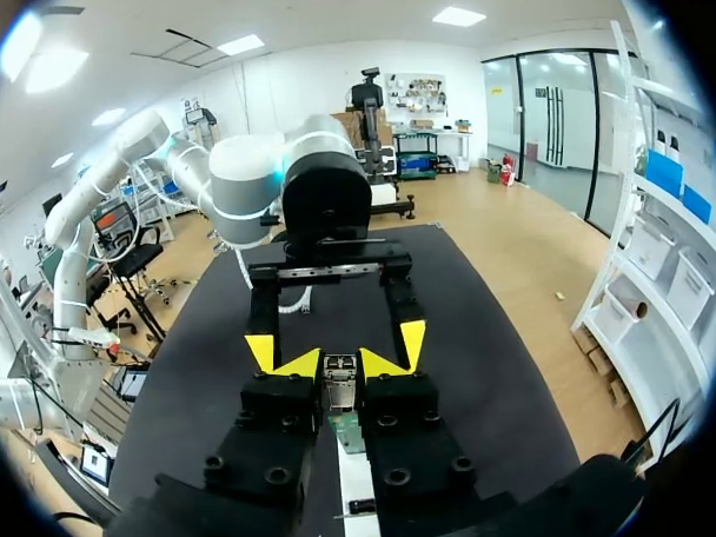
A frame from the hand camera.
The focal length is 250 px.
**Question:** Going by depth from the camera, is the module at pixel (339, 380) the nearer one relative to the spot at (329, 458)?
1: Yes 2: No
**Answer:** 1

**Question:** Compute the depth of the spot at (426, 430) in camera coordinates.
1: 6.3 centimetres 2: 2.1 centimetres 3: 3.6 centimetres 4: 1.2 centimetres
**Answer:** 1

**Question:** I need to know which of the spot at (472, 181) and the spot at (213, 355) is farther from the camera.
1: the spot at (213, 355) 2: the spot at (472, 181)
**Answer:** 2

**Question:** which is deeper the spot at (455, 204) or the spot at (549, 273)
1: the spot at (455, 204) 2: the spot at (549, 273)
**Answer:** 1

**Question:** how far is it the module at pixel (339, 380) to the spot at (426, 430)
1: 11.1 centimetres 2: 5.9 centimetres 3: 21.0 centimetres 4: 3.1 centimetres
**Answer:** 2

